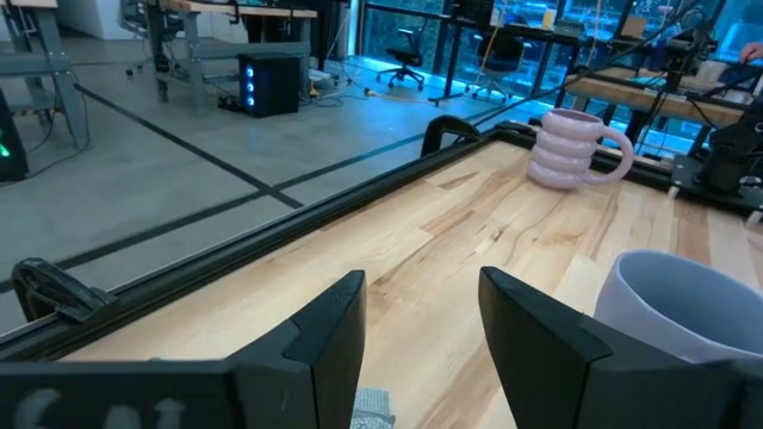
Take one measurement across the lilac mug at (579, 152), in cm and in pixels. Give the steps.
Physical size ≈ 14.6 cm
Edge pixels: (537, 142), (631, 166)
Apparent size = √((631 - 537)² + (166 - 142)²) = 97 px
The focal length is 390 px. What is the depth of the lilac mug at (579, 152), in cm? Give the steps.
Depth = focal length · physical size / apparent size = 390 · 14.6 / 97 = 58.7 cm
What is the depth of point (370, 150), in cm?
294.9
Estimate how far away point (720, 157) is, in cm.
59.7
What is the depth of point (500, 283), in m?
0.093
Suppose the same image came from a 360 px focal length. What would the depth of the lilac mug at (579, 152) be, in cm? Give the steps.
Depth = focal length · physical size / apparent size = 360 · 14.6 / 97 = 54.2 cm
